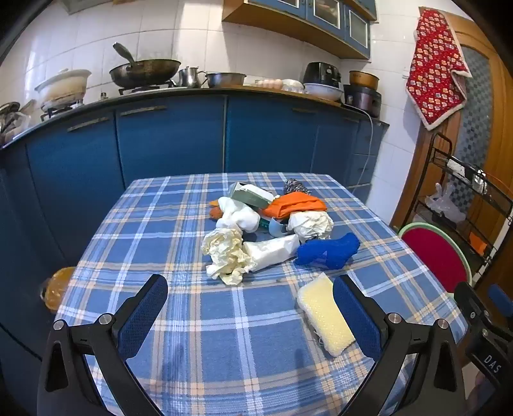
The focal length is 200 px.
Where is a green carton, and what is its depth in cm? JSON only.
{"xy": [252, 194], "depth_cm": 27.4}
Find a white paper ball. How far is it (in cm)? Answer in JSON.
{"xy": [313, 224], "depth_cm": 26.1}
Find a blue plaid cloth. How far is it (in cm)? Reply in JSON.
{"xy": [199, 336], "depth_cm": 16.4}
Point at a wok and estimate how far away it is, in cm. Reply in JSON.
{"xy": [144, 72], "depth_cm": 51.3}
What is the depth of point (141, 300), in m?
0.076
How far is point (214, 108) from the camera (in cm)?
59.5
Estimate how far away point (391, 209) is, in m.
1.274
